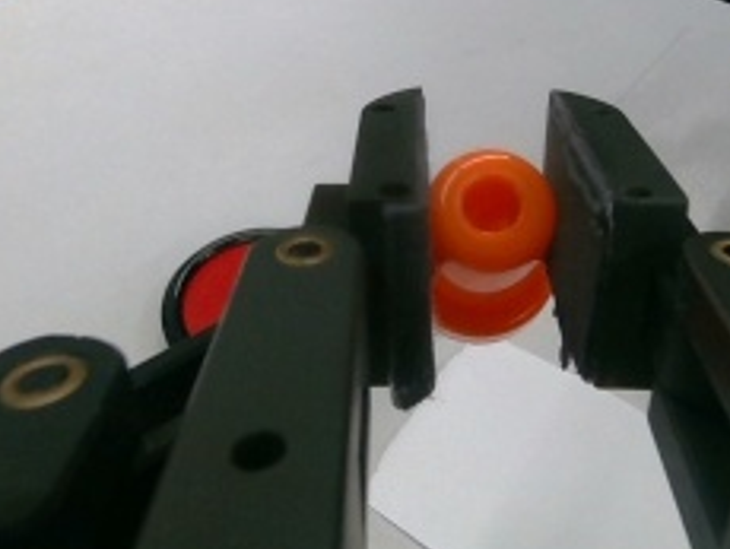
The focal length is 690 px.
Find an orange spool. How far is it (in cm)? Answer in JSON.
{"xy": [490, 198], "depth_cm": 10.2}
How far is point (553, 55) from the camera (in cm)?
40.4
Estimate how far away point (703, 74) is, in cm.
41.3
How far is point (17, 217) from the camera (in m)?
0.264
